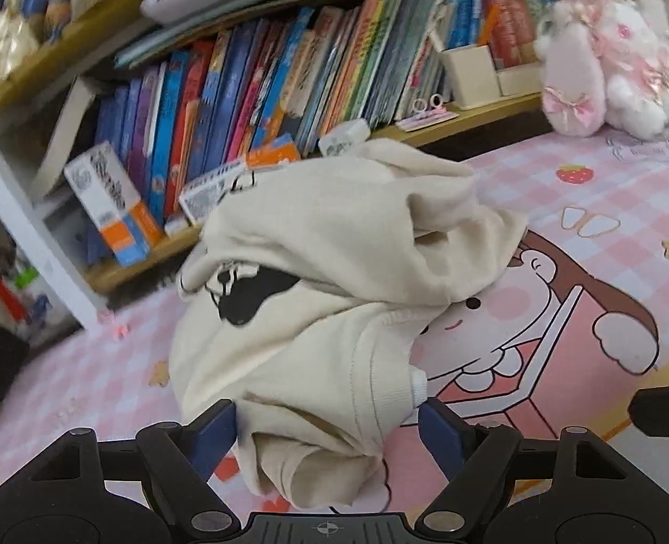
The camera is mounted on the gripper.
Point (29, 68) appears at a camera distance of 0.296m.
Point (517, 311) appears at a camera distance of 0.215m.
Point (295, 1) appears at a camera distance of 0.352m.
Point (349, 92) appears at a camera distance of 0.448m.
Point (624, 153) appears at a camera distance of 0.310m.
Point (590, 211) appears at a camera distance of 0.261m.
